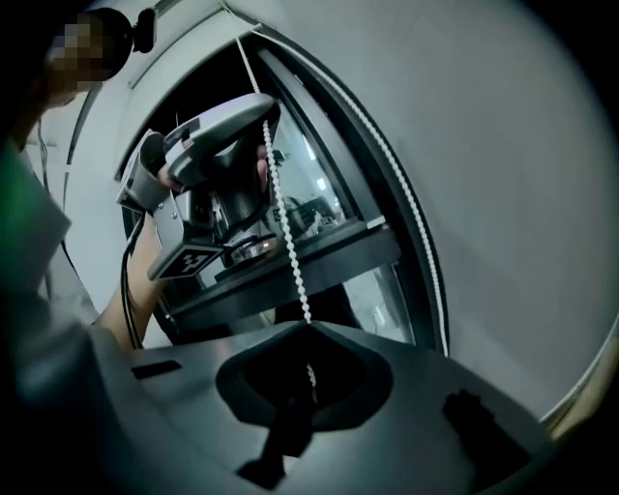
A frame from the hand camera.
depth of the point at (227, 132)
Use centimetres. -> 8.9 centimetres
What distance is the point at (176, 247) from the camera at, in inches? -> 3.3 inches
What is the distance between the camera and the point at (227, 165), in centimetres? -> 12.6 centimetres
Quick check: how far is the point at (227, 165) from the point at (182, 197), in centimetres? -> 5.9 centimetres
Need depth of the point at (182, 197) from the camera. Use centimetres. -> 9.0 centimetres
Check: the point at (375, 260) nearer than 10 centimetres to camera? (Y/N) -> N
